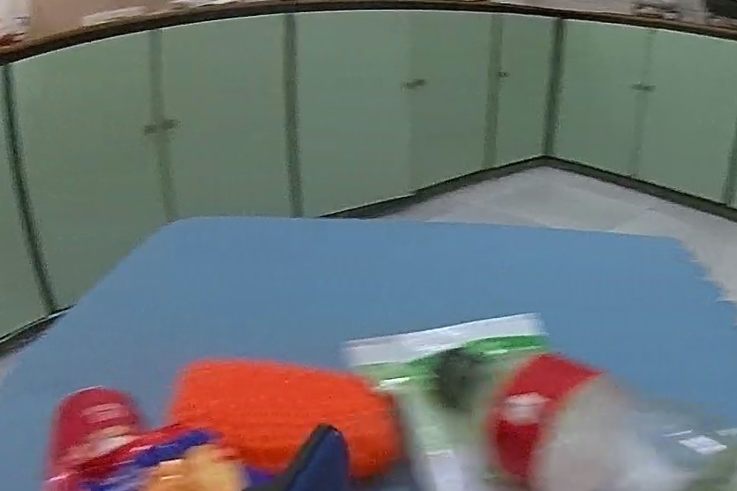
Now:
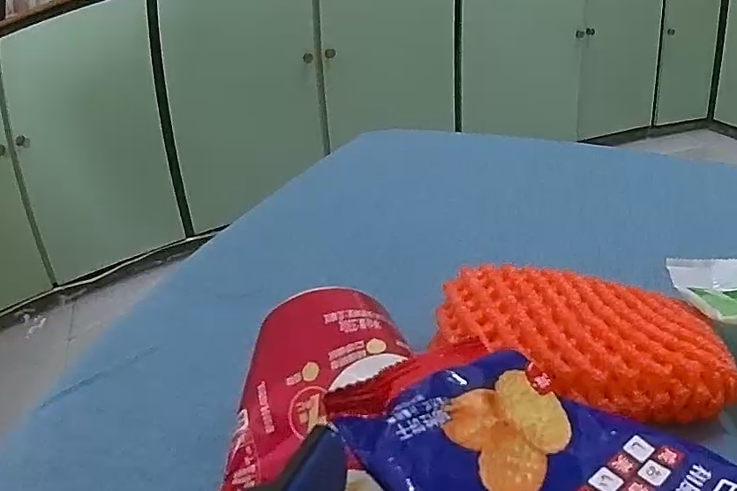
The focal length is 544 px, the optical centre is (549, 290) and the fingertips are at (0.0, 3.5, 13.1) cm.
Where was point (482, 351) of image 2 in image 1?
[183, 430]
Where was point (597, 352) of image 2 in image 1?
[274, 426]
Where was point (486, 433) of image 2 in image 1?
out of view
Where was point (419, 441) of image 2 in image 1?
out of view
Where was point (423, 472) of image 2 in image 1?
out of view
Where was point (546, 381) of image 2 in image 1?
[233, 451]
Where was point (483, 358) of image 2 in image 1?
[181, 436]
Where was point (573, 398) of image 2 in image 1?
[257, 465]
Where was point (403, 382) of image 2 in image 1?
[123, 457]
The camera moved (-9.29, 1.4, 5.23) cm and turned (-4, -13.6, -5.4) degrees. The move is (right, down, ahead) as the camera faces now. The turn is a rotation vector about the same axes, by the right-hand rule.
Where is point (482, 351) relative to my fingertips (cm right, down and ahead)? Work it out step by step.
Same point in image 1: (183, 430)
Lens distortion: too large to triangulate
Depth by eye ~ 17.9 cm
Right of the camera = (x - centre x) * depth / focal length = (482 - 549) * 17.9 / 544 = -2.2 cm
Down from the camera = (y - centre y) * depth / focal length = (351 - 290) * 17.9 / 544 = 2.0 cm
Offset = (right, down, depth) - fingertips = (-2.2, 2.0, 17.9) - (0.0, 3.5, 13.1) = (-2.2, -1.5, 4.8) cm
Between the fingers? no
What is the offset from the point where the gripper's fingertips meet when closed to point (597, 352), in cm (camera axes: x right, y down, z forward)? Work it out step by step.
Same point in image 1: (274, 426)
Lens distortion: too large to triangulate
Depth by eye ~ 19.5 cm
Right of the camera = (x - centre x) * depth / focal length = (597 - 549) * 19.5 / 544 = 1.7 cm
Down from the camera = (y - centre y) * depth / focal length = (352 - 290) * 19.5 / 544 = 2.2 cm
Offset = (right, down, depth) - fingertips = (1.7, 2.2, 19.5) - (0.0, 3.5, 13.1) = (1.7, -1.3, 6.4) cm
Between the fingers? no
